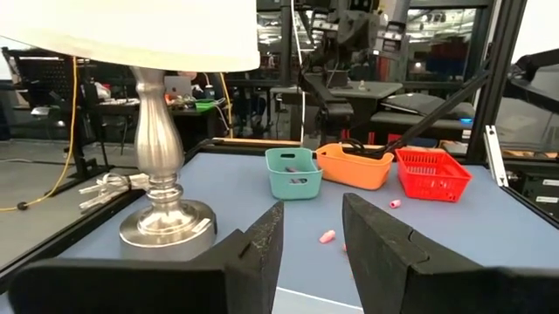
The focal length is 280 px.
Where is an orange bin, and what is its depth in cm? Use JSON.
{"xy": [358, 171], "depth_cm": 56.9}
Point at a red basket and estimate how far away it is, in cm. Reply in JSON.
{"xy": [433, 177], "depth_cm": 50.8}
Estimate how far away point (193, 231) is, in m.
0.37
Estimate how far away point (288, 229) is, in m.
0.43
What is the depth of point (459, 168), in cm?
54.9
